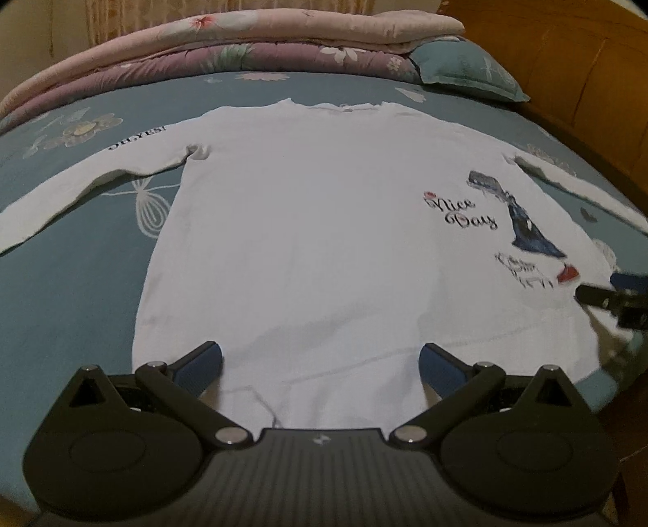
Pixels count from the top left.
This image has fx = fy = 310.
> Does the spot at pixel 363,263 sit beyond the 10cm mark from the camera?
yes
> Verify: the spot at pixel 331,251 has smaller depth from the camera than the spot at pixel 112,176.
yes
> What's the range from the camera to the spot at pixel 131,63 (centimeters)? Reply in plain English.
About 67.4cm.
